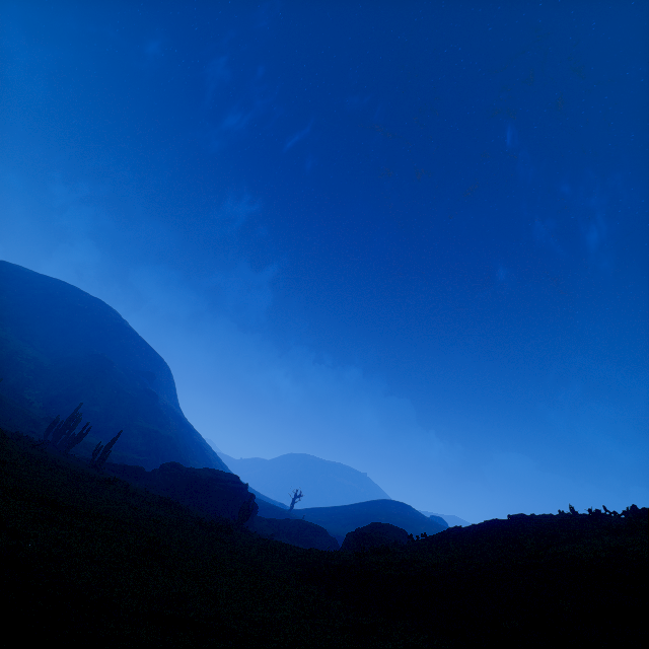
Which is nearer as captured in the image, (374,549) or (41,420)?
(374,549)

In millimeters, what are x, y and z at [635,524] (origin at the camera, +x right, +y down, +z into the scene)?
(9443, 6085, 9859)

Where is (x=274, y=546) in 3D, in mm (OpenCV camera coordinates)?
(-2244, 9906, 14508)

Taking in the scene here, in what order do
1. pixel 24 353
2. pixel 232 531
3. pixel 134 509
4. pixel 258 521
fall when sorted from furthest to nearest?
pixel 24 353
pixel 258 521
pixel 232 531
pixel 134 509

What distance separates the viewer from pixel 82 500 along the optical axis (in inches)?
404

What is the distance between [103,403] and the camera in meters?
72.6

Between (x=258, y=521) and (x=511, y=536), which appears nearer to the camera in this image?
(x=511, y=536)

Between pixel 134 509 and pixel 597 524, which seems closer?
pixel 597 524

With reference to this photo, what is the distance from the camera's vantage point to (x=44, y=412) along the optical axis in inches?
2384

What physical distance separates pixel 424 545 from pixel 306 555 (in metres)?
5.01

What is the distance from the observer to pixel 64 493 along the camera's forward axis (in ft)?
33.2

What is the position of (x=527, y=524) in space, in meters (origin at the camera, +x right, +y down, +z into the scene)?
(7.92, 7.80, 12.64)

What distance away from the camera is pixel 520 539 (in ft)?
35.9

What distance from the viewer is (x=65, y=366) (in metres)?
77.2

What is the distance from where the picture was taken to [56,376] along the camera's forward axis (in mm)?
71938

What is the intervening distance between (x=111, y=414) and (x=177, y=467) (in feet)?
126

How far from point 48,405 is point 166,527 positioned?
71.3m

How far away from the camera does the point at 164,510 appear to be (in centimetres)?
1797

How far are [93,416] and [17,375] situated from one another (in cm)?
1585

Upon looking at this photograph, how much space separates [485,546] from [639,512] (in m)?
6.20

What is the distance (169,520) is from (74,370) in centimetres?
8227

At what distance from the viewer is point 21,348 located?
73250 mm

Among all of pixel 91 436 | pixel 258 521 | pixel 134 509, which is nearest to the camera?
pixel 134 509
